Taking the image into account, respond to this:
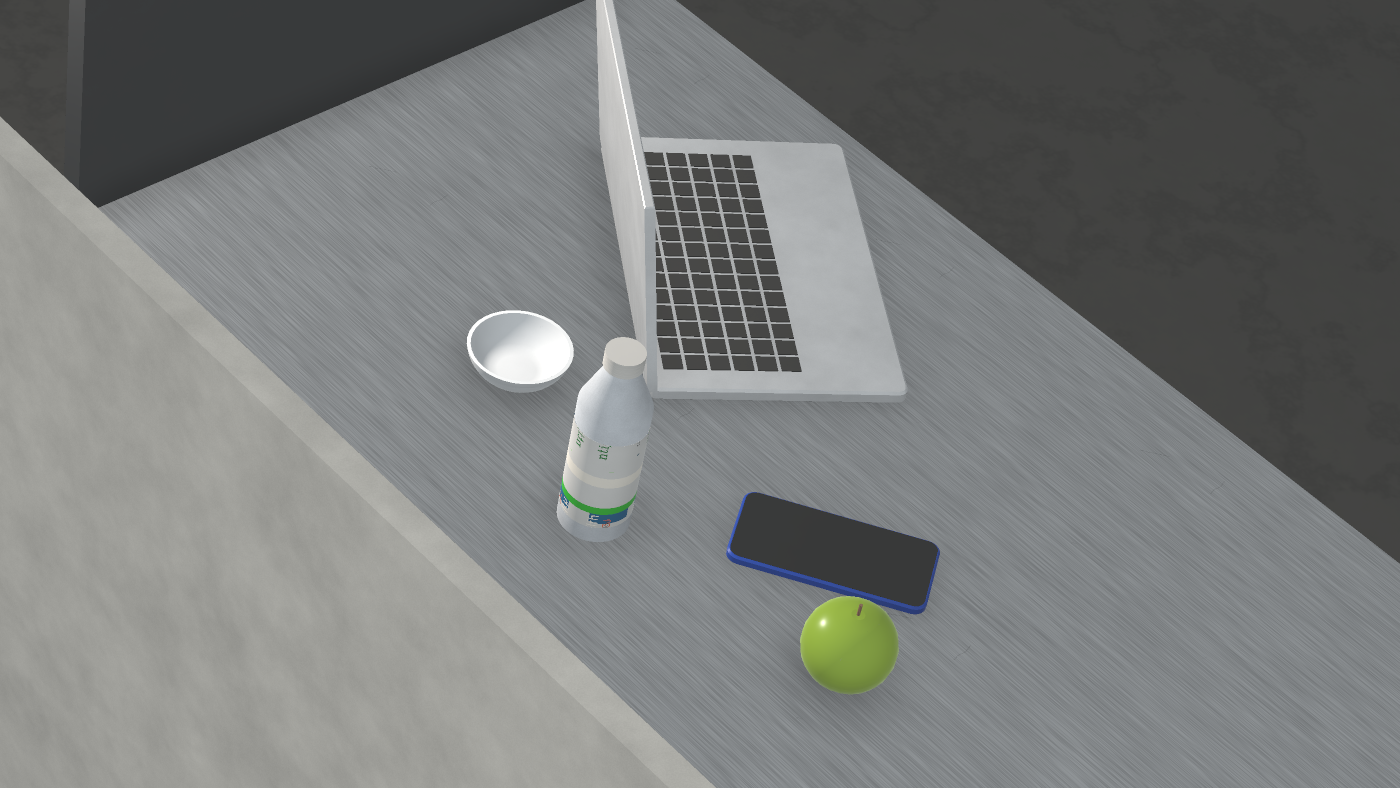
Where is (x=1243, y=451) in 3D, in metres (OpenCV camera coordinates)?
(0.434, 0.046, 2.526)

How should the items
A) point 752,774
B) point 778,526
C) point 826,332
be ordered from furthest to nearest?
point 826,332 → point 778,526 → point 752,774

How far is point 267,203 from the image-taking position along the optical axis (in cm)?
255.2

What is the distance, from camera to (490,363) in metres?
2.453

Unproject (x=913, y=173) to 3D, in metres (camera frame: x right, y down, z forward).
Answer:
(0.261, -0.269, 3.866)

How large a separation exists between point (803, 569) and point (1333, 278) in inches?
66.24

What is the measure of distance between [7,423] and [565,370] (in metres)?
0.527

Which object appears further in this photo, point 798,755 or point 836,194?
point 836,194

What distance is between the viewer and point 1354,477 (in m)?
3.596

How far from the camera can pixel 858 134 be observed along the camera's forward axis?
3.904 metres

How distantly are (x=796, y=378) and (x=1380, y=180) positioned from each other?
173.3 cm

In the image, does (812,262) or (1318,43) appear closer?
(812,262)

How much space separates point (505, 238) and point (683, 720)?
51.4cm

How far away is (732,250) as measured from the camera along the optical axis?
2583mm

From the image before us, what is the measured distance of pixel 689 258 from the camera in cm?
256.7

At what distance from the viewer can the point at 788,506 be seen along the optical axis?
2.387m

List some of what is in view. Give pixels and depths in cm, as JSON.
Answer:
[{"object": "laptop", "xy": [742, 260], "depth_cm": 257.6}, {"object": "bottle", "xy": [607, 446], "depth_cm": 227.1}]

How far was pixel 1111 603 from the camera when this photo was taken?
2.379 m
